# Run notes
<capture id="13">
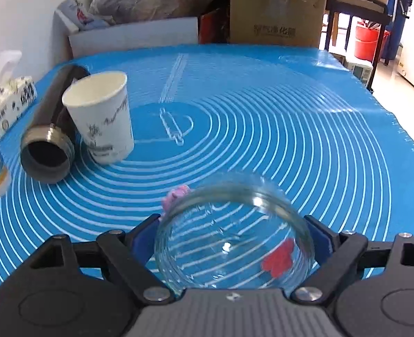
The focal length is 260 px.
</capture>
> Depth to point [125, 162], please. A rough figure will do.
Somewhere near 27 centimeters.
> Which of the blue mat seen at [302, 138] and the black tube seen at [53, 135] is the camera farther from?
It would be the blue mat.
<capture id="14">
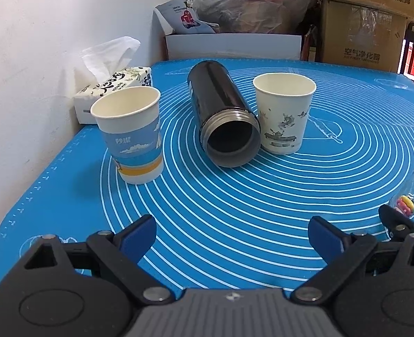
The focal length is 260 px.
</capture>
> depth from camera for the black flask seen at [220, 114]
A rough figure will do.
I'd estimate 25 centimeters.
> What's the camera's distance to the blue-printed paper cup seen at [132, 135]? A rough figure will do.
Maybe 23 centimeters.
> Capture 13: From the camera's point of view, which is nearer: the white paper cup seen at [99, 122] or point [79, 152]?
The closer one is the white paper cup seen at [99, 122].
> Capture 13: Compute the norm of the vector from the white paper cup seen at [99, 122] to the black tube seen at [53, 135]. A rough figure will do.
About 5 centimeters apart.
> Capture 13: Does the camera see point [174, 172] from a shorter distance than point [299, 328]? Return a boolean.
false
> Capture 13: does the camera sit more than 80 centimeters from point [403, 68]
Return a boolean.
true
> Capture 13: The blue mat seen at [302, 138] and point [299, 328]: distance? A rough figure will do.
It's about 26 centimeters.
